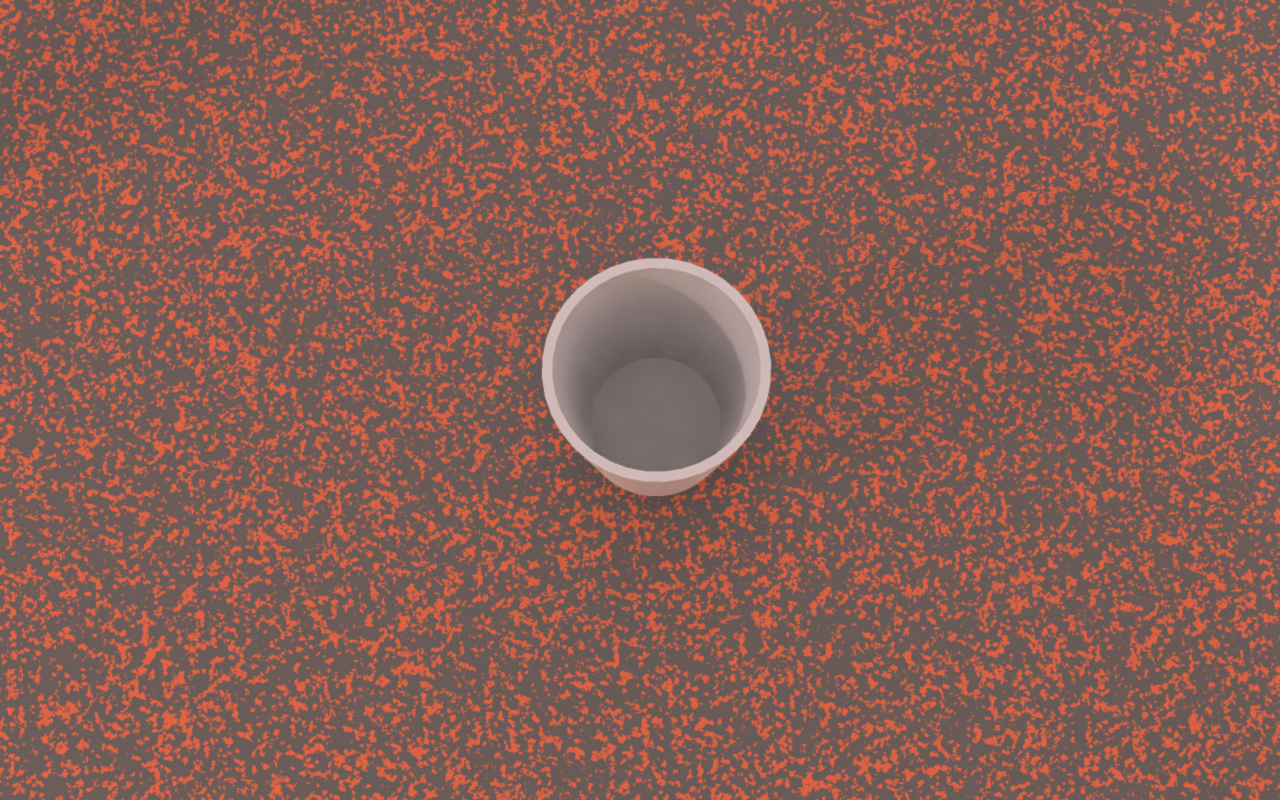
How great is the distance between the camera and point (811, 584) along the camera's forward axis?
0.99m

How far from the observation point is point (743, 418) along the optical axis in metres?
0.94

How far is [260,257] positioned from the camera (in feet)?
3.32

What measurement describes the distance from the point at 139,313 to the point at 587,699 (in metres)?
0.19

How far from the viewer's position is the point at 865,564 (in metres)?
0.99

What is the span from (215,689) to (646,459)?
153mm

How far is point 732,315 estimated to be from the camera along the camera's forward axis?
3.068ft

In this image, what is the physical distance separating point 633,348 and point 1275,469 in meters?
0.21

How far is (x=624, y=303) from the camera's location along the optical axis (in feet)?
3.12

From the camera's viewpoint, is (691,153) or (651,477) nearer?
(651,477)

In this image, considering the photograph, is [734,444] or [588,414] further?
[588,414]

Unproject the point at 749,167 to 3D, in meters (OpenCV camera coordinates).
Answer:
(0.035, -0.075, 1.018)

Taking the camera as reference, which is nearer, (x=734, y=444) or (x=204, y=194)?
(x=734, y=444)

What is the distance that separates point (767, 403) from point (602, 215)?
81 millimetres

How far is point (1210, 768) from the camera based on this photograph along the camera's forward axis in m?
0.98

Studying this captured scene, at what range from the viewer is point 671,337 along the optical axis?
3.221 feet

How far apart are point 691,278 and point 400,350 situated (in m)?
0.12

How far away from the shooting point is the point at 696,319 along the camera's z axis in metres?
0.96

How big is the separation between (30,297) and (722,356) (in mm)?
226

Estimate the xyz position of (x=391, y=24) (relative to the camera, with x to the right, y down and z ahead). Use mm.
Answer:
(-81, -123, 1028)

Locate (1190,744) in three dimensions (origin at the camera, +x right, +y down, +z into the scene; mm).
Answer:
(172, 107, 979)
